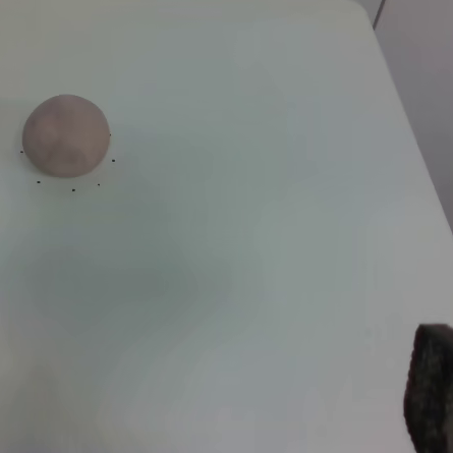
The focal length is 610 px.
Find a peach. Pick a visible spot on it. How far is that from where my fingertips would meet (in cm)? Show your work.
Where the fingertips would meet: at (178, 371), depth ~ 12.0 cm
Peach: at (66, 134), depth ~ 47.7 cm
Ahead = object depth - fingertip depth = 47.7 - 12.0 = 35.7 cm
Right of the fingertips ~ -7.3 cm
Down from the fingertips ~ -9.2 cm
Total distance = sqrt(ahead**2 + right**2 + down**2) = sqrt(35.7**2 + (-7.3)**2 + (-9.2)**2) = 37.6 cm
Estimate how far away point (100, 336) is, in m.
0.41
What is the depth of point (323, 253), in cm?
46.5
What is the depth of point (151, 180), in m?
0.51
